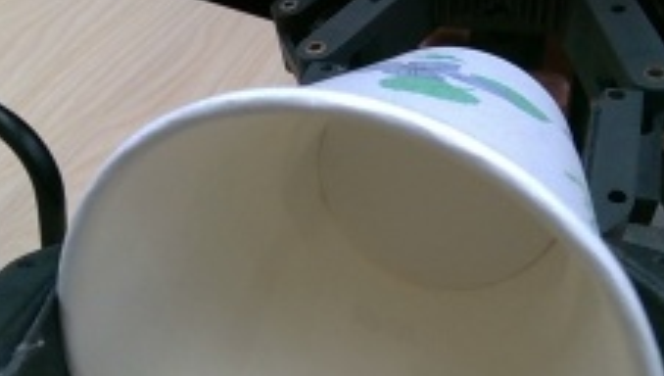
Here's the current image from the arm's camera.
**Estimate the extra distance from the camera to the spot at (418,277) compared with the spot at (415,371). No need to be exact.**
2 centimeters

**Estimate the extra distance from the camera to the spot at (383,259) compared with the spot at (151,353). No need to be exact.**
4 centimeters

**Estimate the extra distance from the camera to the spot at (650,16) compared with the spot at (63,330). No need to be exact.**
8 centimeters

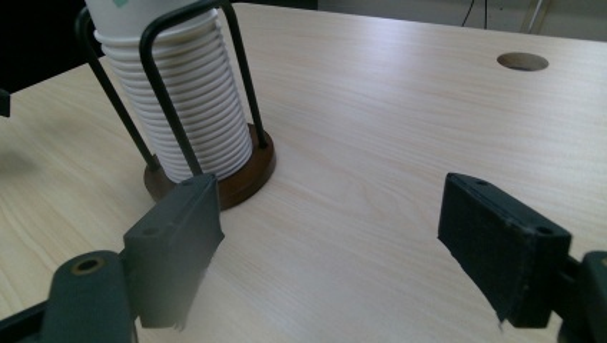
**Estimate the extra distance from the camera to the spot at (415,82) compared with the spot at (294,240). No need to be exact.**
13 centimeters

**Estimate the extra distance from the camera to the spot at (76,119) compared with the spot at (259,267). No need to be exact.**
16 centimeters

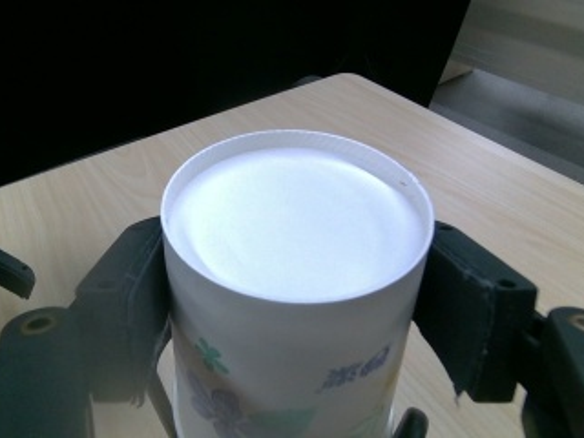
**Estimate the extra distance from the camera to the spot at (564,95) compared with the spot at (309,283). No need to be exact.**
135 centimeters

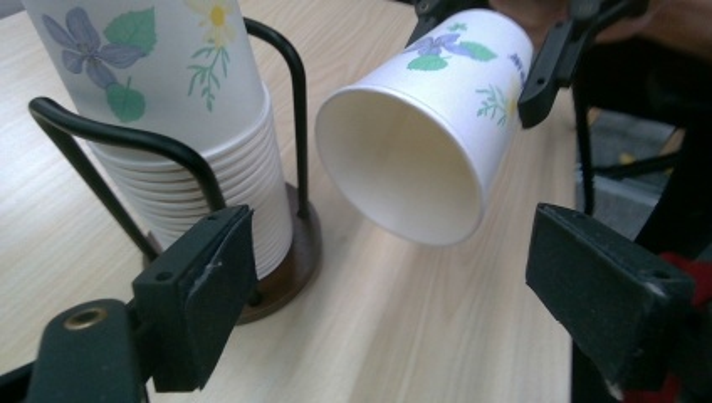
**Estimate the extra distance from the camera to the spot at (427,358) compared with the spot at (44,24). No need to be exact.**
10 centimeters

